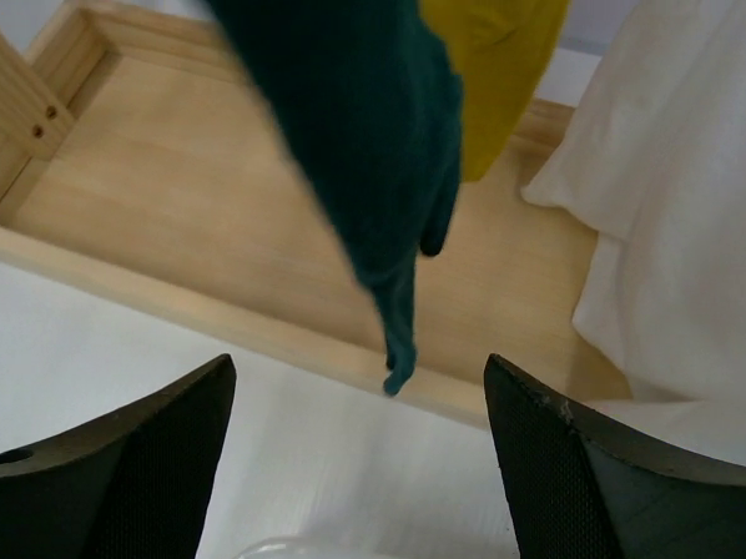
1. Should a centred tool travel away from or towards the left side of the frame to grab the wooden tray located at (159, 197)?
towards
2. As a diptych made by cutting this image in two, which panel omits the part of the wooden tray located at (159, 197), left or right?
right
